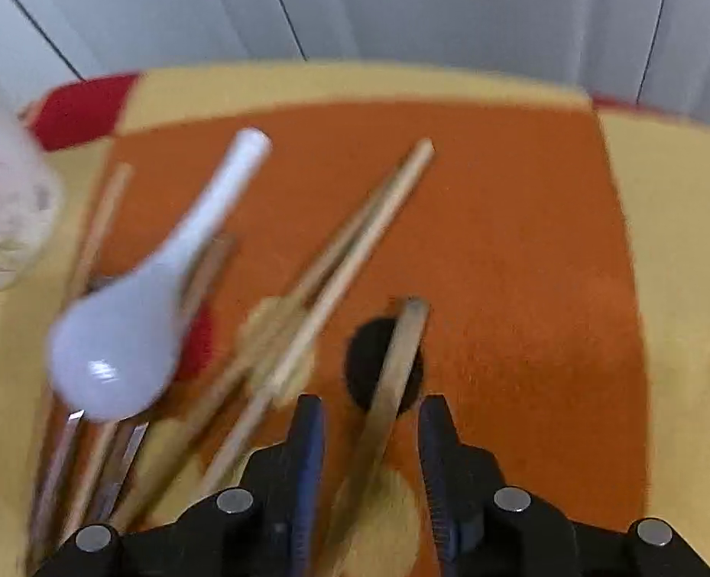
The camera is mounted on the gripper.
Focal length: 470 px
Query: Need depth of the spot at pixel <17, 161> from the camera.
Result: It's about 19.4 centimeters away.
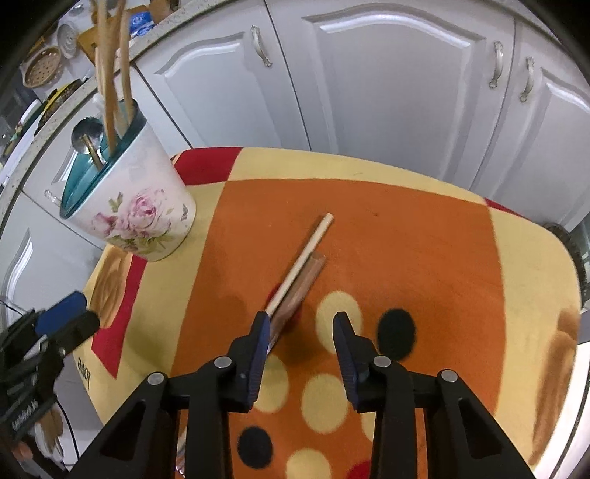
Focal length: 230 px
Query: Need depth of the spot at pixel <138, 379> from the camera.
Result: It's about 15.8 centimeters away.
